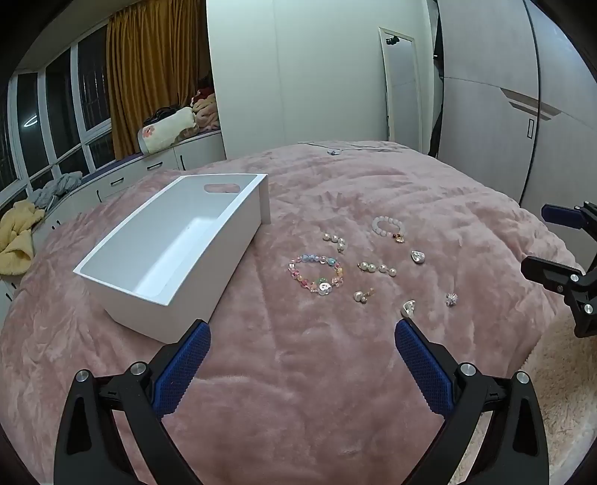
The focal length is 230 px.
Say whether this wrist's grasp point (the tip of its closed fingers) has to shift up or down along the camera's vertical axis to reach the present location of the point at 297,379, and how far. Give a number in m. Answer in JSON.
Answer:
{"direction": "down", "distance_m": 0.091}

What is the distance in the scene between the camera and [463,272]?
30.4 centimetres

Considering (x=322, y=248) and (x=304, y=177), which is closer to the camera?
(x=322, y=248)

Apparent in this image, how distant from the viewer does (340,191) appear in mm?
527

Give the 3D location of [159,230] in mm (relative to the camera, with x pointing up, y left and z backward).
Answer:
(47, 245, -343)

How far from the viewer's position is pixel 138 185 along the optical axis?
57.1 cm

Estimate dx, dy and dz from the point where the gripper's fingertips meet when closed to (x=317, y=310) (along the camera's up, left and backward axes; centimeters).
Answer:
(-3.1, -2.1, -14.9)

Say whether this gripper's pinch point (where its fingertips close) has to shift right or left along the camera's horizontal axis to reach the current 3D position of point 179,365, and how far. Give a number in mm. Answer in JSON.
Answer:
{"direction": "left", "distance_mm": 47}

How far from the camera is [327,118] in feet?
4.342

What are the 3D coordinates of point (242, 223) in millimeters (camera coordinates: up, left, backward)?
(50, 86, -328)

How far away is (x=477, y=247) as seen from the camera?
0.332 metres

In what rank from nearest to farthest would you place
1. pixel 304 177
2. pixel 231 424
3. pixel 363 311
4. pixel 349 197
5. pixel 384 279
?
pixel 231 424 → pixel 363 311 → pixel 384 279 → pixel 349 197 → pixel 304 177

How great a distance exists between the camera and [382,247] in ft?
1.209

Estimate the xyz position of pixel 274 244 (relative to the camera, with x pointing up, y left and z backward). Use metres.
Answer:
(0.021, 0.044, -0.382)

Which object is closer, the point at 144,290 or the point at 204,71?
the point at 144,290

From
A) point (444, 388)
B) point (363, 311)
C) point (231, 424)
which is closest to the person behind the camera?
point (444, 388)

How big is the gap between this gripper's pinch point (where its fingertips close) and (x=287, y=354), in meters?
0.127

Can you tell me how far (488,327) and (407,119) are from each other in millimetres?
1862

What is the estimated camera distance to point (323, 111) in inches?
50.49

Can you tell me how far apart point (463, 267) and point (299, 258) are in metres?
0.276

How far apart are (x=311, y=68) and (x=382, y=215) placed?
1.267m

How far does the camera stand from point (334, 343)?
0.803ft

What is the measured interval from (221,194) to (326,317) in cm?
30.1

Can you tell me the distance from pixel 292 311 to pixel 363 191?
366 mm

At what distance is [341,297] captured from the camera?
0.966 feet

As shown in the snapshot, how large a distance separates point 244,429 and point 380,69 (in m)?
1.955

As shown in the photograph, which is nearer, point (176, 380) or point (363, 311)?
point (176, 380)
